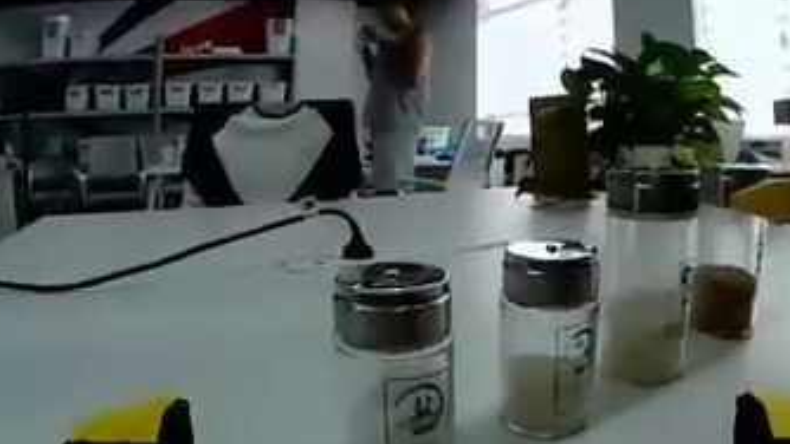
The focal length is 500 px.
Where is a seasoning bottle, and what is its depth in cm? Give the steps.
Position in the image: (549, 301)
Edges: (500, 340), (594, 340)
Apparent size = 594 - 500 = 94 px
Physical size: about 4.3 cm
Distance from the camera = focal length * physical size / apparent size = 500 * 4.3 / 94 = 22.9 cm
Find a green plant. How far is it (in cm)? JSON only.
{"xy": [658, 95], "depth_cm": 92.5}
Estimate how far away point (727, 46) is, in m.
2.388
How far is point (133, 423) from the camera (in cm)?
8.2
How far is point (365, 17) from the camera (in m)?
5.277
